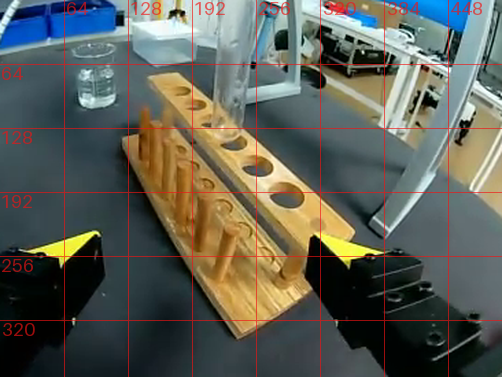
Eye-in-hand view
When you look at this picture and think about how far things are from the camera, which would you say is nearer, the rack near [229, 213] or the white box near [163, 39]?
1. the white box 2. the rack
2. the rack
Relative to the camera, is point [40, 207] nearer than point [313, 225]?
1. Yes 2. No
2. No
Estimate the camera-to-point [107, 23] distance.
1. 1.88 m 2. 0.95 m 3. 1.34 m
3. 1.34 m
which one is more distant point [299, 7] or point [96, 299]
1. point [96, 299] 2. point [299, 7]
2. point [299, 7]
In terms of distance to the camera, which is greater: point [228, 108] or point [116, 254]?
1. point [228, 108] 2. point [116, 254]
2. point [116, 254]
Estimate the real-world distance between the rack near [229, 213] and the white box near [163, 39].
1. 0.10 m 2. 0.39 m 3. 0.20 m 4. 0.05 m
2. 0.39 m
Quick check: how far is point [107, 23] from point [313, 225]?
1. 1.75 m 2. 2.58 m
1. 1.75 m
